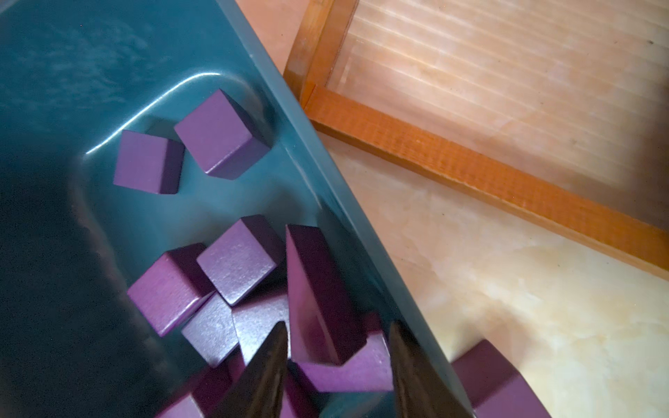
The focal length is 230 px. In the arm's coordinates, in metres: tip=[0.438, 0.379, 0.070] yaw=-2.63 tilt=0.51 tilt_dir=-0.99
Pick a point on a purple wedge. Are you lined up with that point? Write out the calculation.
Purple wedge: pixel (319, 289)
Going straight down, the gripper lands at: (337, 335)
Gap right in the picture ≈ -0.009 m
Gap up in the picture ≈ 0.015 m
Picture right, in the arm's axes = (cos(yaw), sin(yaw)) = (cos(-2.63), sin(-2.63)) = (-0.872, -0.490)
Picture up, in the arm's axes = (-sin(yaw), cos(yaw)) = (0.490, -0.872)
Move = gap right × picture right + gap up × picture up = -0.009 × (-0.872, -0.490) + 0.015 × (0.490, -0.872) = (0.015, -0.009) m
New position = tip + move = (0.438, 0.379) + (0.015, -0.009) = (0.453, 0.370) m
Distance to move = √(0.015² + (-0.009)²) = 0.017 m
Lined up (within 0.02 m)? 0.017 < 0.02, so yes
